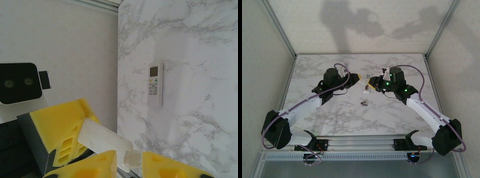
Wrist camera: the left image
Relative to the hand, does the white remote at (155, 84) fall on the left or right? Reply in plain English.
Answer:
In the photo, the white remote at (155, 84) is found to the right of the gripper.
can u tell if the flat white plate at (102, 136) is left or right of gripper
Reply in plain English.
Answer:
The flat white plate at (102, 136) lies to the gripper's left.
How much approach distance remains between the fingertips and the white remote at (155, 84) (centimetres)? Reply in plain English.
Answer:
Along the tool axis, the white remote at (155, 84) sits beyond the tool tip by 35.4 cm.
